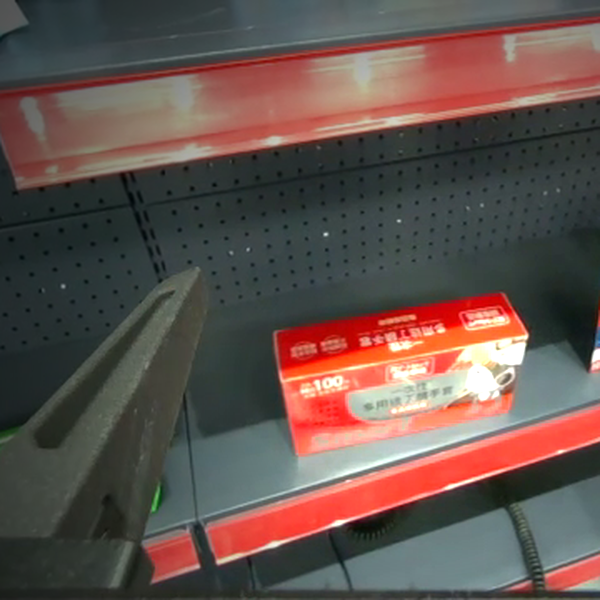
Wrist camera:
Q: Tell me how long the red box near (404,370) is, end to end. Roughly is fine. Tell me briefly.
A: Roughly 24 cm at its longest.
